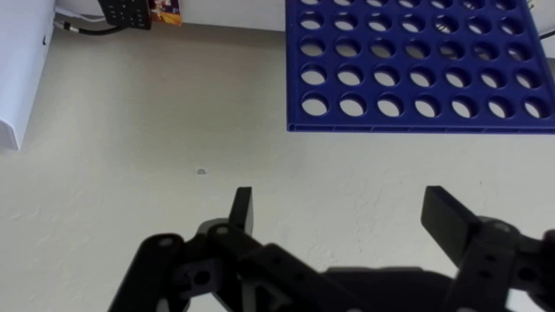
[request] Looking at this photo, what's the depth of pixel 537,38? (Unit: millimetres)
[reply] The depth is 326 mm.
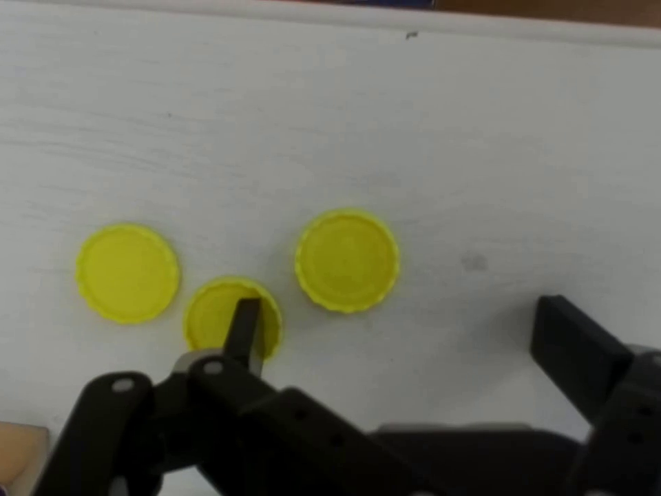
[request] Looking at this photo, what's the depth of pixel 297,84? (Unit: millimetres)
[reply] The depth is 147 mm.
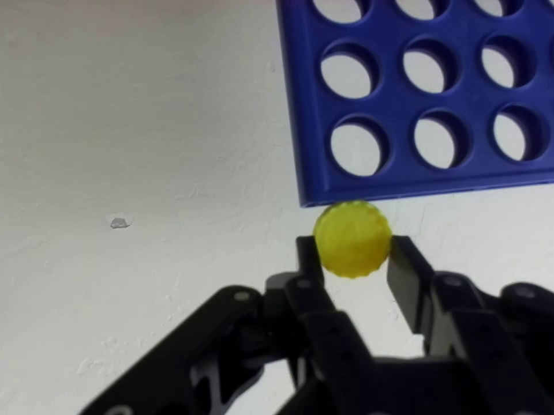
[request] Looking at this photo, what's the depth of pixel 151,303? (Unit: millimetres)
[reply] The depth is 339 mm.
